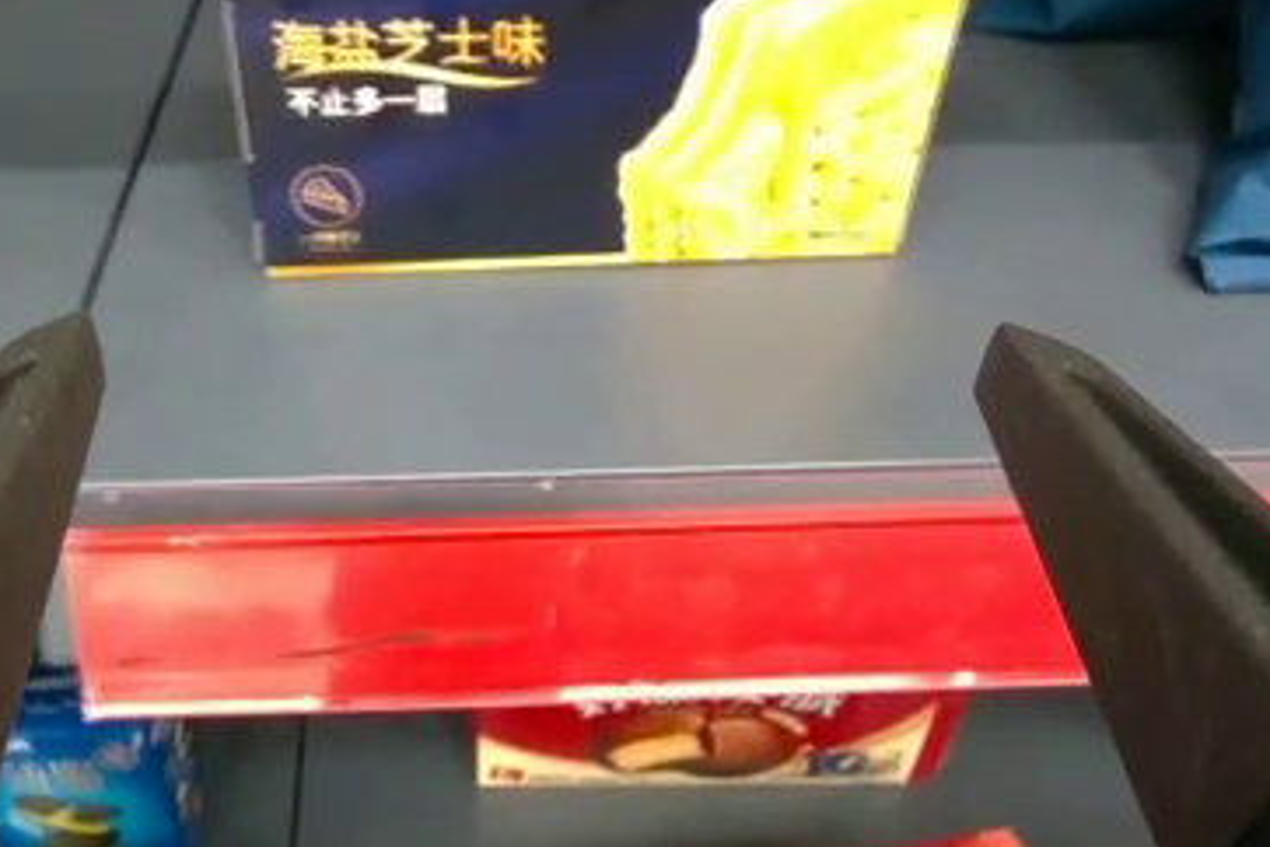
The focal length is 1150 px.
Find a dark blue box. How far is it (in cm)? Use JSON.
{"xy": [600, 22], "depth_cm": 25.5}
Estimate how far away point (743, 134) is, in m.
0.273
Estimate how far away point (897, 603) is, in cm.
23.9
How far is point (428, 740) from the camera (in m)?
0.659
